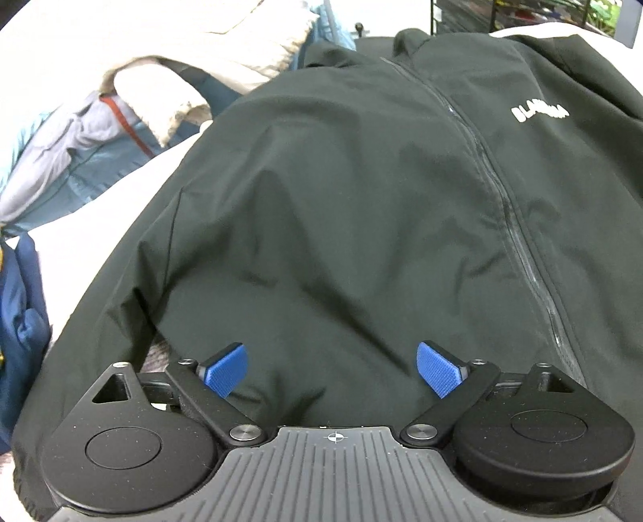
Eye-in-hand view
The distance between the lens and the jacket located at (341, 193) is 8.1 in.
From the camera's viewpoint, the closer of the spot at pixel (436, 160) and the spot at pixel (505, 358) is the spot at pixel (505, 358).
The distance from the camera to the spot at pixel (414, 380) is 6.5 in.
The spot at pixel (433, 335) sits 6.9 in from the camera.
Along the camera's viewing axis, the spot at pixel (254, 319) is 7.8 in out.
